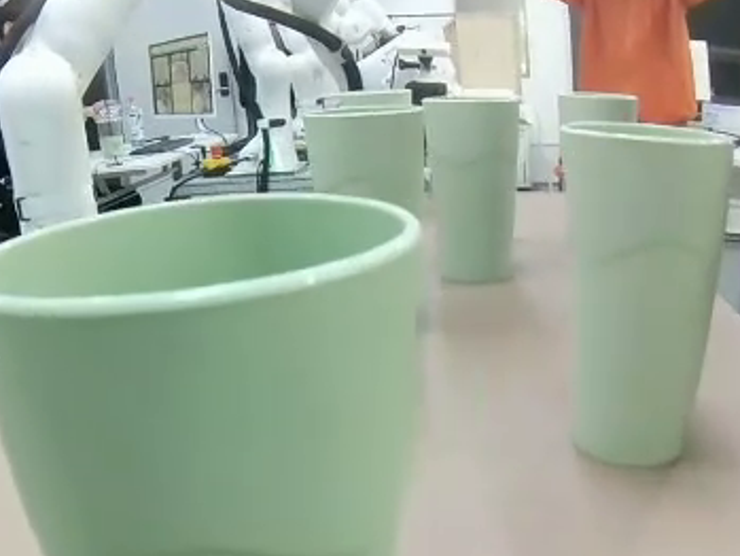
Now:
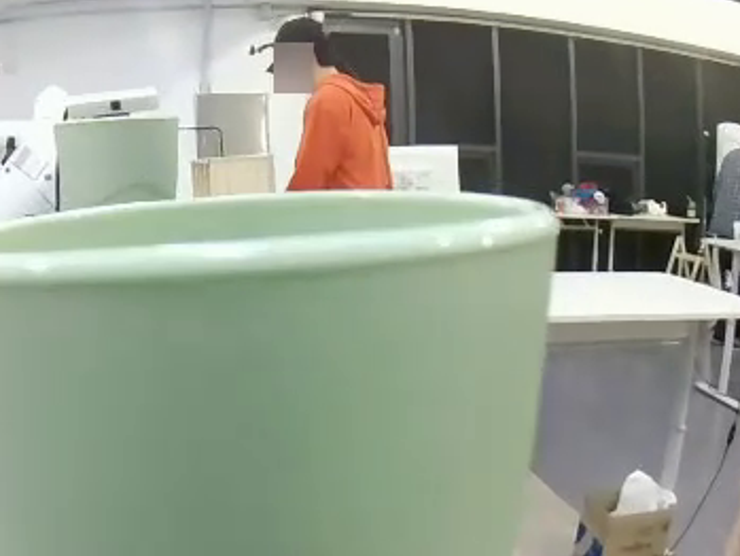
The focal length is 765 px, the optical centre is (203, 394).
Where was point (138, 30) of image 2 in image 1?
out of view
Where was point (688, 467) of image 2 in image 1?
out of view
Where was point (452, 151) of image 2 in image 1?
[703, 52]
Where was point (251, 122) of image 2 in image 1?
[511, 10]
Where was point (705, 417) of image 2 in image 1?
out of view
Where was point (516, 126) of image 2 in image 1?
out of view
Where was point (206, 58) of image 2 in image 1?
out of view
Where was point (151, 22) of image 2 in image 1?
out of view
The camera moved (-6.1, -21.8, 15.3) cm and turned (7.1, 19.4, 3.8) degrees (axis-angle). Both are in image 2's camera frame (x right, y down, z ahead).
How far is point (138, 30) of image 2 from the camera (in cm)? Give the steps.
In image 1: out of view, so can't triangulate
Depth ≈ 530.5 cm
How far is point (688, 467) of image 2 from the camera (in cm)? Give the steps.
In image 1: out of view, so can't triangulate
Depth ≈ 296.4 cm
